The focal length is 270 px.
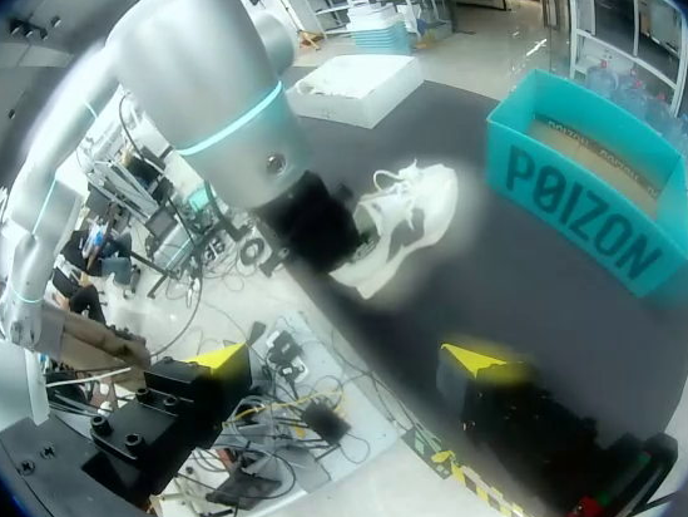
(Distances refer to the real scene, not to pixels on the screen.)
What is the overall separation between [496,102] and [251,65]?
709 mm

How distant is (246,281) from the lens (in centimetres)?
162.4

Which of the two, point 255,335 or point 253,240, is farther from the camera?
point 253,240

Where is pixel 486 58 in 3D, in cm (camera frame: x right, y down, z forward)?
(152.6, -213.2, 190.7)

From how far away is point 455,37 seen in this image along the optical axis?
234.0cm

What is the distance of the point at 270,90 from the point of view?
0.473 feet

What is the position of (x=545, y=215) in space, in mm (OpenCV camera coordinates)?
(355, -74, 361)

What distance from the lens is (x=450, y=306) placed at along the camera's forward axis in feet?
1.280

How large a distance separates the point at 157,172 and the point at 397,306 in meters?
4.763

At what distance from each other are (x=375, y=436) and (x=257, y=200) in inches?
41.34

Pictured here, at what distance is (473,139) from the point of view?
51.7 centimetres

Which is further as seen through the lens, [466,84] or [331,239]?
[466,84]

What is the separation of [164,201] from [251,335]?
1649 millimetres

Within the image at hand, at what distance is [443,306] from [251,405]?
3.401 ft

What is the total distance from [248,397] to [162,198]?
2.008 meters

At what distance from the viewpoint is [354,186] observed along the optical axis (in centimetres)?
58.0

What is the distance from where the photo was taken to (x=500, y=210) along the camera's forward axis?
42.3 cm

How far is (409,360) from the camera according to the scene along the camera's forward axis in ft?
1.241

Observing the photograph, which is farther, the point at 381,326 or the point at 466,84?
the point at 466,84

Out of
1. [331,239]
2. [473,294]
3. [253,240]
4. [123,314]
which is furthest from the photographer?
[123,314]

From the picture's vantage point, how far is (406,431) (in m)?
0.932

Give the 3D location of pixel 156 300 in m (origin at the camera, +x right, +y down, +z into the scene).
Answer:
(-1.752, 0.401, 1.993)

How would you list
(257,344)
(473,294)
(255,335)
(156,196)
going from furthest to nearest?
(156,196)
(255,335)
(257,344)
(473,294)
